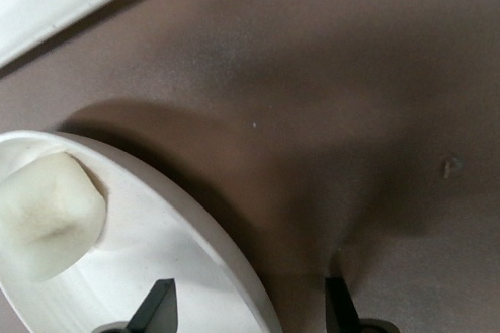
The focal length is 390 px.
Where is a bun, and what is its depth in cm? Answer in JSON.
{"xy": [40, 217], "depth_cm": 18.4}
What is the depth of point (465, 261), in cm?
12.4
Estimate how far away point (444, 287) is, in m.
0.13
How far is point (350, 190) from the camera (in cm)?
13.2
